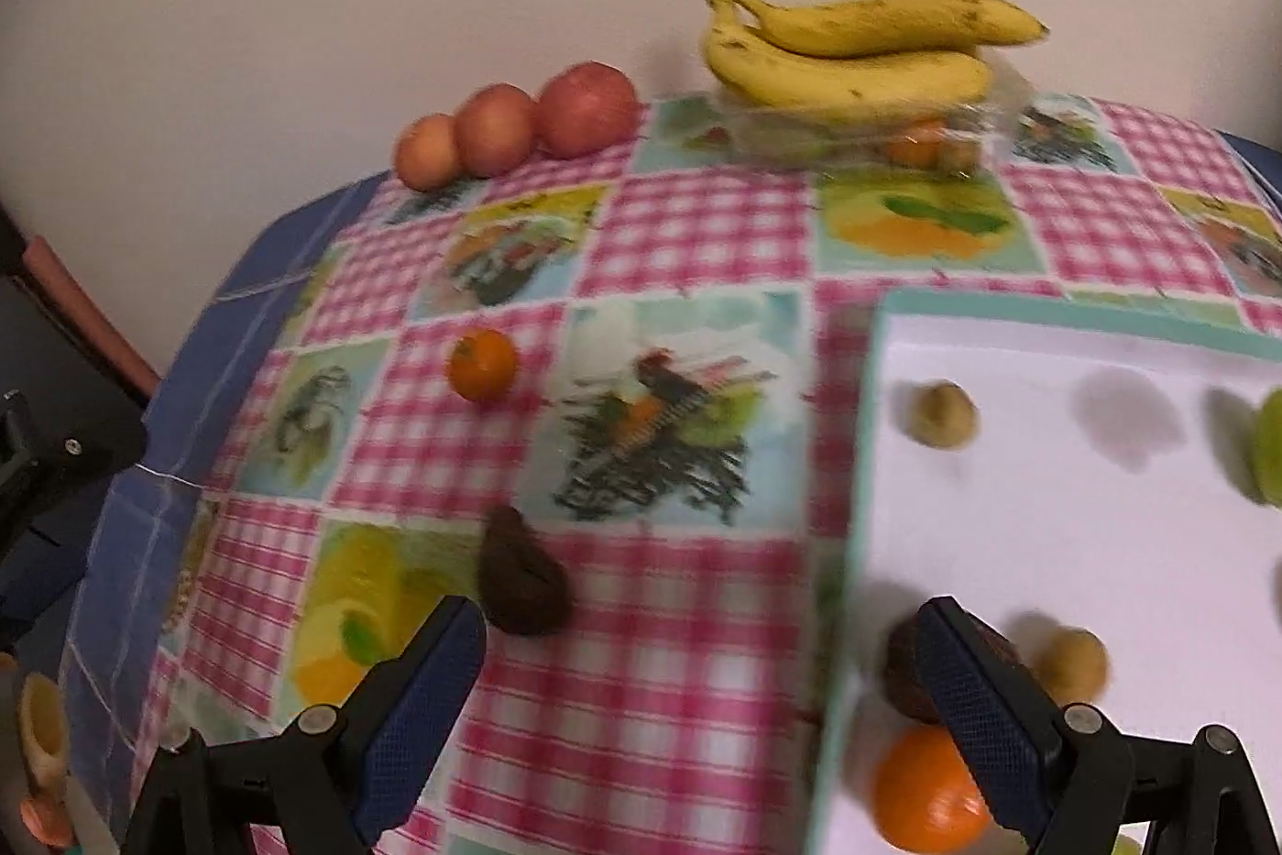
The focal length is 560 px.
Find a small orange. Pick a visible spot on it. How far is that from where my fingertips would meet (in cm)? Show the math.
Where the fingertips would meet: at (699, 602), depth ~ 12.9 cm
Small orange: at (482, 365), depth ~ 24.3 cm
Ahead = object depth - fingertip depth = 24.3 - 12.9 = 11.4 cm
Right of the fingertips ~ -9.8 cm
Down from the fingertips ~ -7.4 cm
Straight-line distance = sqrt(ahead**2 + right**2 + down**2) = sqrt(11.4**2 + (-9.8)**2 + (-7.4)**2) = 16.8 cm
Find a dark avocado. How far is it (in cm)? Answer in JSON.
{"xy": [520, 574], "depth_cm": 18.2}
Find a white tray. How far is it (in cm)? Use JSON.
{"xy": [1110, 496], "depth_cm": 16.7}
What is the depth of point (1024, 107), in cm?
21.7
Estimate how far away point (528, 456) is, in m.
0.241
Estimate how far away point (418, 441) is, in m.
0.262
